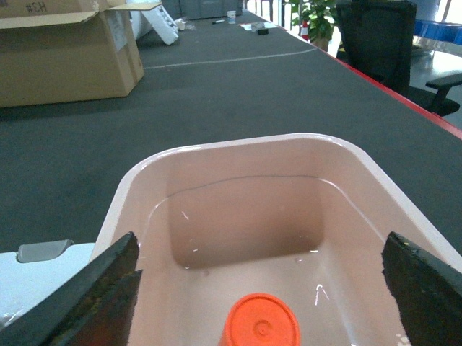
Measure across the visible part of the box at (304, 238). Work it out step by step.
Real size ~ 23.7 cm
Edges: (97, 240), (444, 238)
Size in the image = sqrt((444 - 97)**2 + (240 - 238)**2) = 347 px
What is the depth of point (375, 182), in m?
0.24
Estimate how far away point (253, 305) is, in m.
0.20
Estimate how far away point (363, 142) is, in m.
0.59
